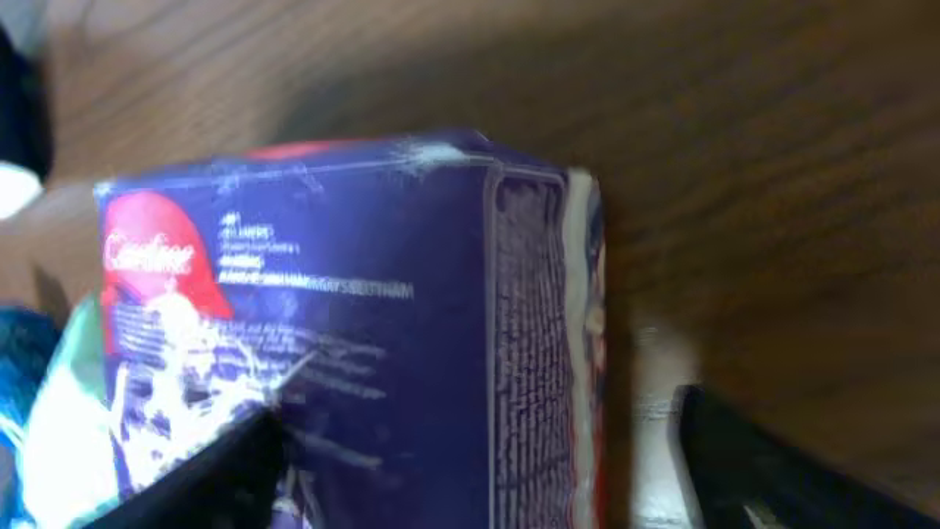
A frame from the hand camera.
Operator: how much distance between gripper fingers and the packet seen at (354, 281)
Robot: 1.5 in.
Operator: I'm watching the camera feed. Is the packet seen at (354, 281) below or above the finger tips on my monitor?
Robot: Above.
